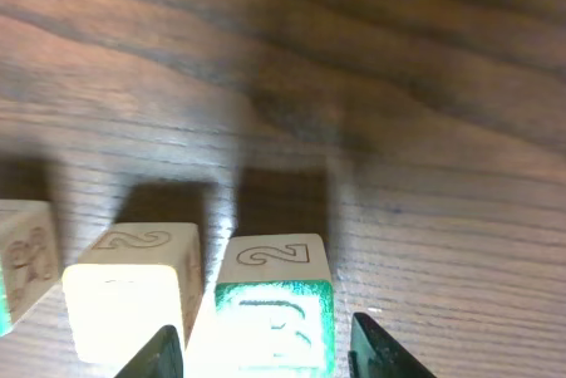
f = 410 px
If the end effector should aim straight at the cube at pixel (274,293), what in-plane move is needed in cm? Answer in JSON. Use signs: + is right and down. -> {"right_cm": 0.5, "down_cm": -1.1}
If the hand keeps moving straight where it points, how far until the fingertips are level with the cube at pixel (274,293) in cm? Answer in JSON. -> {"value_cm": 0.9}
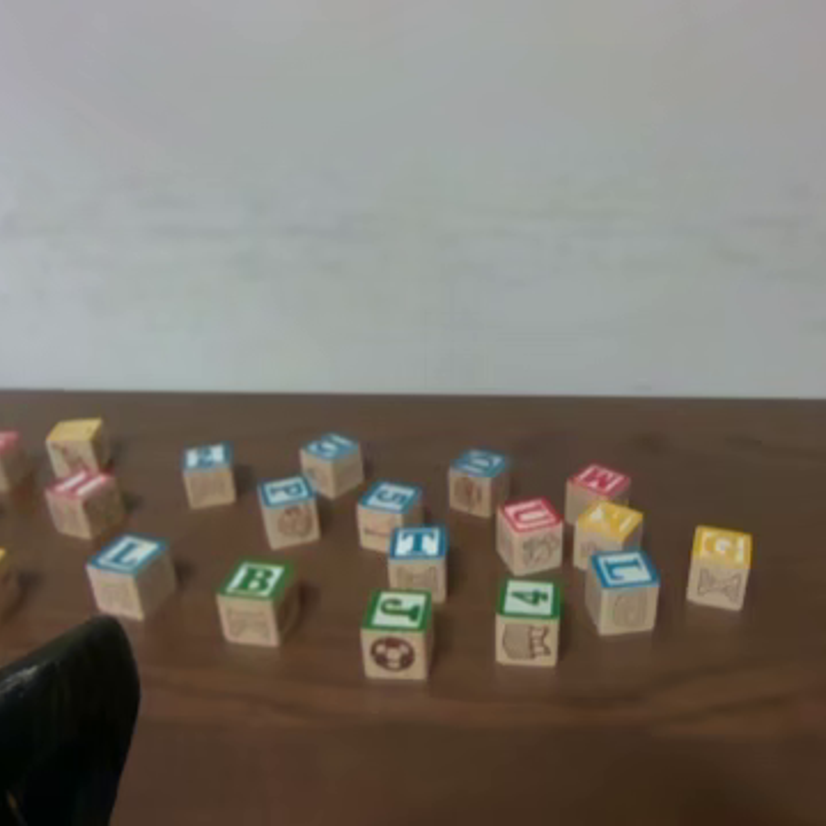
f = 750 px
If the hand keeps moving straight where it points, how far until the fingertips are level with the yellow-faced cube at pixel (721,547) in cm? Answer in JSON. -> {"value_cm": 26.4}
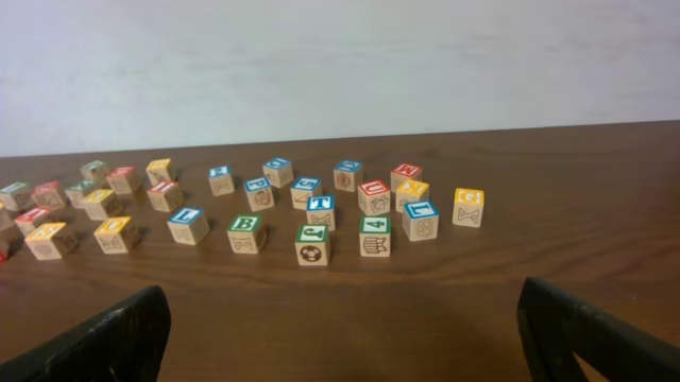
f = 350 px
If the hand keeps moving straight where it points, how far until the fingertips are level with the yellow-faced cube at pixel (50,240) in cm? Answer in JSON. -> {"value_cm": 24.4}
